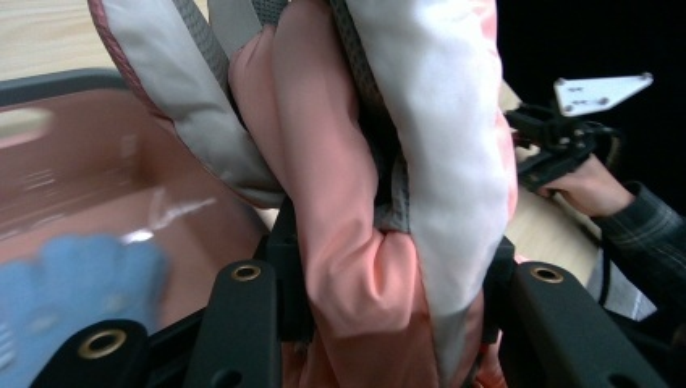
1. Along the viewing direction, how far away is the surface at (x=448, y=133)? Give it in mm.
about 64 mm
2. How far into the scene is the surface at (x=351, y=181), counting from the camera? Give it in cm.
about 7.3 cm
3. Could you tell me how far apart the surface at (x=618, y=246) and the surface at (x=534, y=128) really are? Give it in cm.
about 19.5 cm
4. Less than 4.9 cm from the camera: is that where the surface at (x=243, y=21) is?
no
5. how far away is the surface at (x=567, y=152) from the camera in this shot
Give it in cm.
about 39.3 cm
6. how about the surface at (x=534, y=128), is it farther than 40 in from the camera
no
